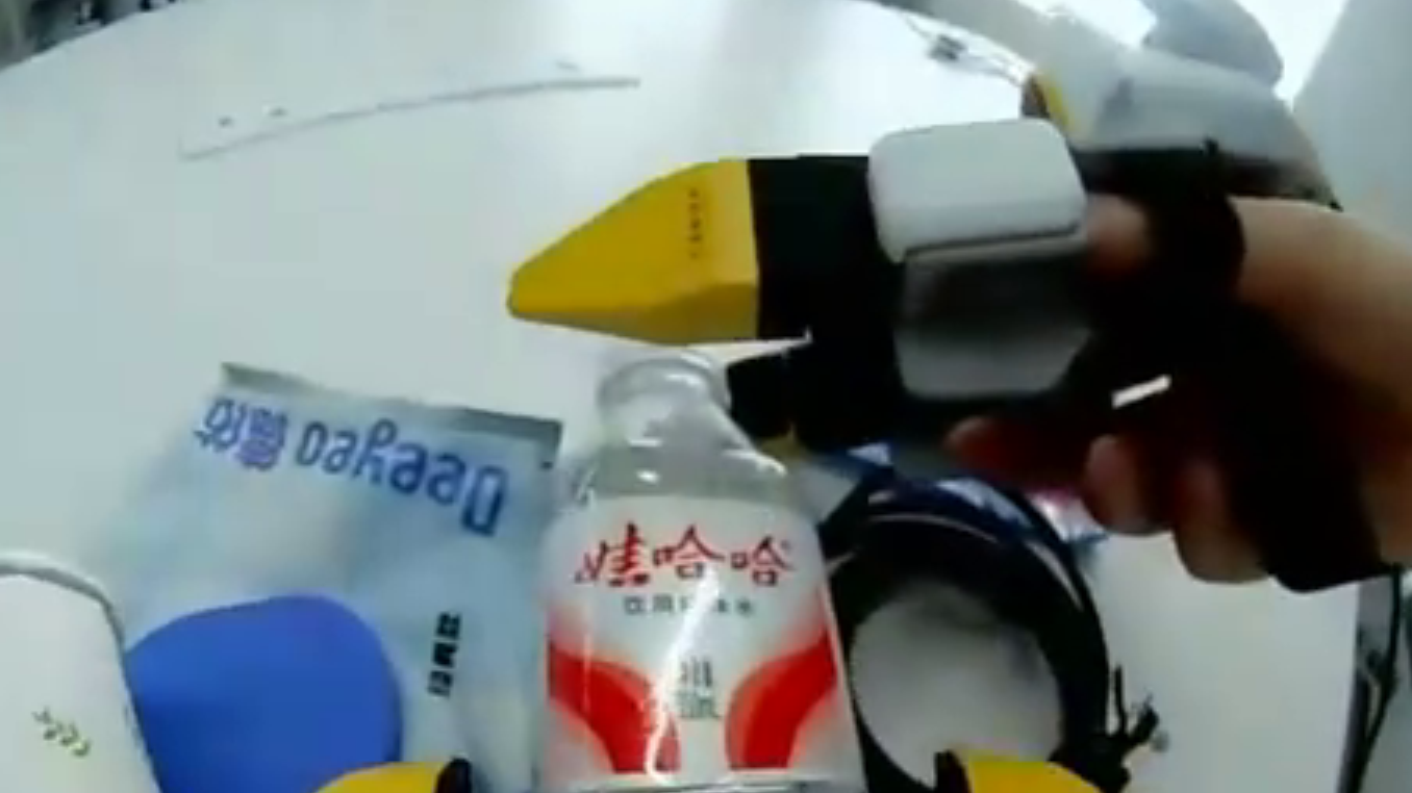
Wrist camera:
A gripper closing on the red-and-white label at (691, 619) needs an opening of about 4.5 centimetres.
